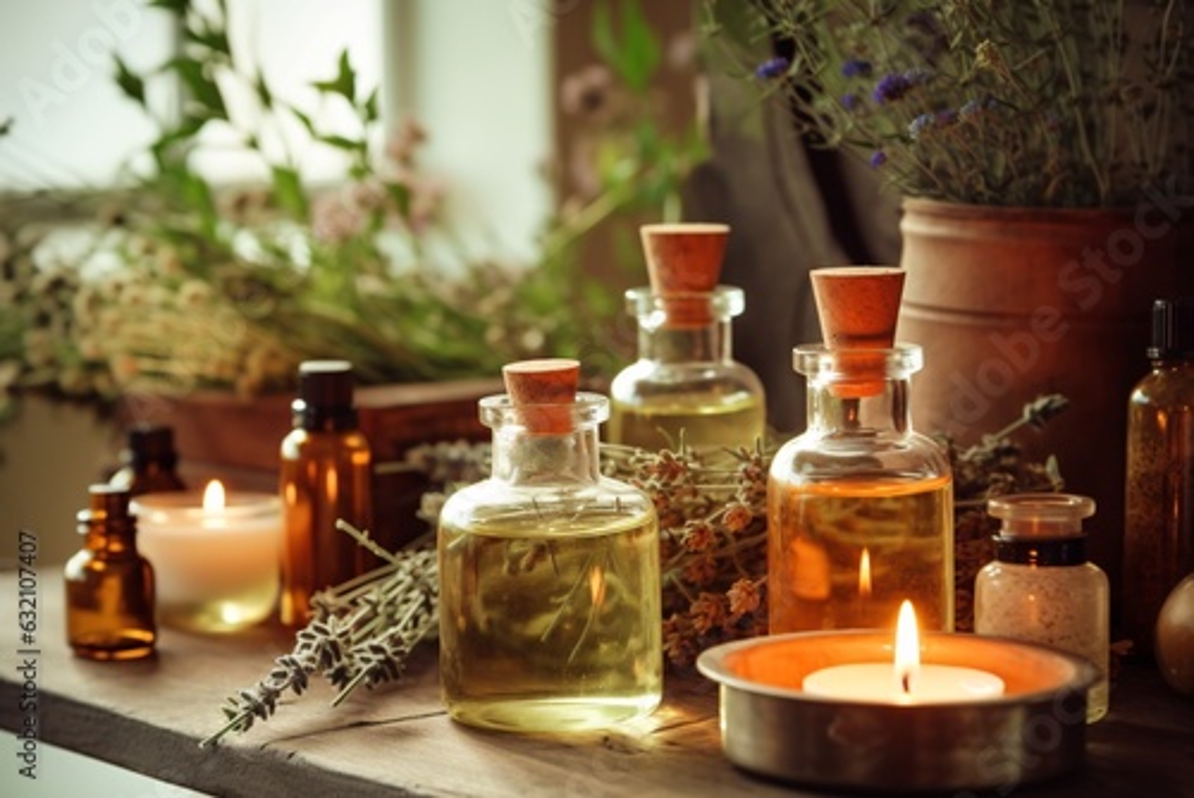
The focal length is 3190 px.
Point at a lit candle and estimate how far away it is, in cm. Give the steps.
Location: (903, 674)
Edges: (808, 674), (1001, 679)
Apparent size = √((1001 − 808)² + (679 − 674)²) = 193 px
Actual size ≈ 5.9 cm
Depth = focal length × actual size ÷ apparent size = 3190 × 5.9 ÷ 193 = 97.5 cm
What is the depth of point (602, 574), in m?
1.015
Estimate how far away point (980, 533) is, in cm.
108.6
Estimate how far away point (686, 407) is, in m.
1.145
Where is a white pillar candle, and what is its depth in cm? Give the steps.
Location: (211, 555)
Edges: (161, 495), (263, 617)
Apparent size = √((263 − 161)² + (617 − 495)²) = 159 px
Actual size ≈ 5.9 cm
Depth = focal length × actual size ÷ apparent size = 3190 × 5.9 ÷ 159 = 118.4 cm
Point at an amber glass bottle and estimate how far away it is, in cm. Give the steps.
Location: (323, 488)
Edges: (304, 622), (333, 361)
Apparent size = √((333 − 304)² + (622 − 361)²) = 263 px
Actual size ≈ 9.6 cm
Depth = focal length × actual size ÷ apparent size = 3190 × 9.6 ÷ 263 = 116.4 cm
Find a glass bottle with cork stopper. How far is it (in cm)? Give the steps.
Location: (548, 569)
Edges: (548, 359), (552, 727)
Apparent size = √((552 − 548)² + (727 − 359)²) = 368 px
Actual size ≈ 11.7 cm
Depth = focal length × actual size ÷ apparent size = 3190 × 11.7 ÷ 368 = 101.4 cm
